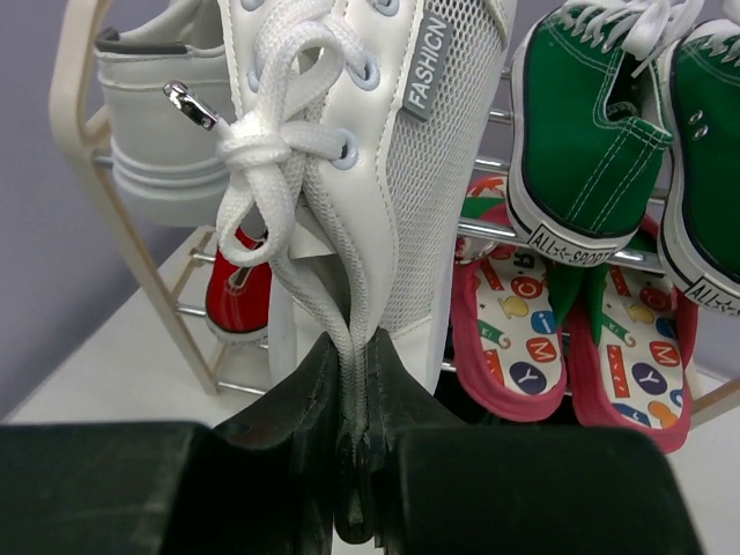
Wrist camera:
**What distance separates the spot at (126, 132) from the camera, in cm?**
About 20 centimetres from the camera.

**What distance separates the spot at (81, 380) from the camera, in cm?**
About 54 centimetres from the camera.

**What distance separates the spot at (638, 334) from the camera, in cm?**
About 36 centimetres from the camera.

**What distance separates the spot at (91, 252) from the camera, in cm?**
About 57 centimetres from the camera.

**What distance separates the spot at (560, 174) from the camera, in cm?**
About 21 centimetres from the camera.

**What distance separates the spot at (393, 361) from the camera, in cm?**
About 11 centimetres from the camera.

